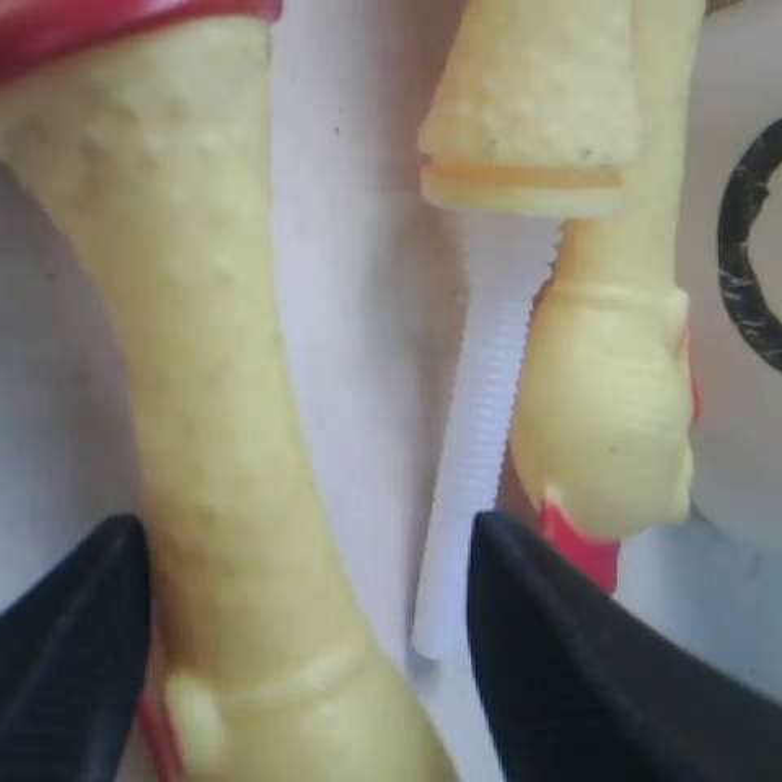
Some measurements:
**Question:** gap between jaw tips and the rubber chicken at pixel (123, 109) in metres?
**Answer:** 0.070 m.

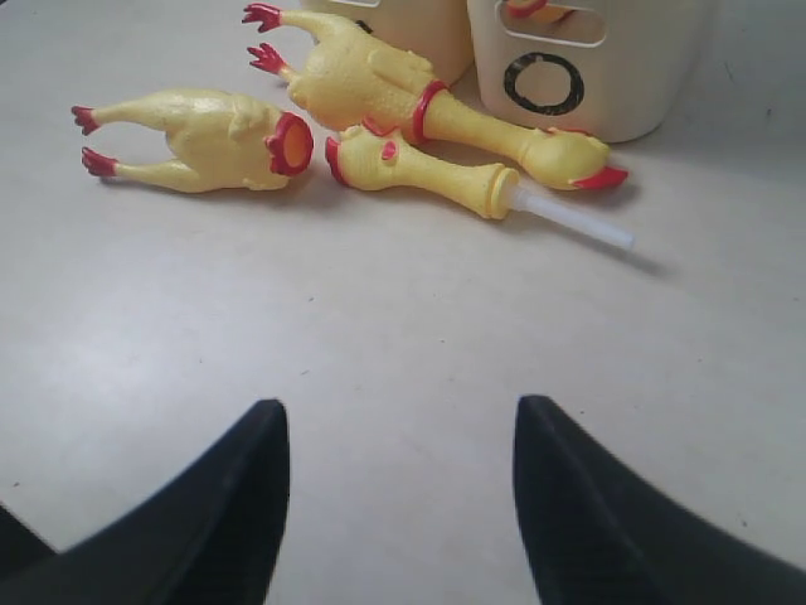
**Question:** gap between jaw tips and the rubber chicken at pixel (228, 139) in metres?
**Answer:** 0.413 m.

